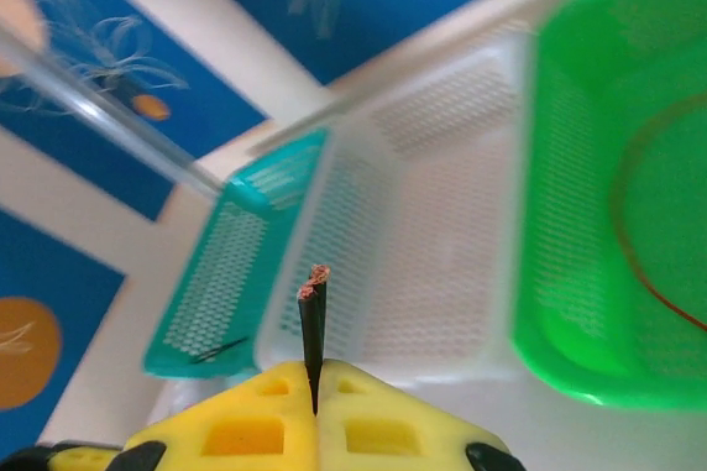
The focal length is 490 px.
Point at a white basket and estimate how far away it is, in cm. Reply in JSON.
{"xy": [412, 205], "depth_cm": 59.0}
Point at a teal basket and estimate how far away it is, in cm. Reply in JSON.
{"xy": [205, 335], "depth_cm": 71.4}
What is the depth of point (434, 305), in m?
0.480
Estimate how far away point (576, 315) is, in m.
0.330
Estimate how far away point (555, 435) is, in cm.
34.0
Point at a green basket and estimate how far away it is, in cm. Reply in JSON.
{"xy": [617, 168], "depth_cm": 41.4}
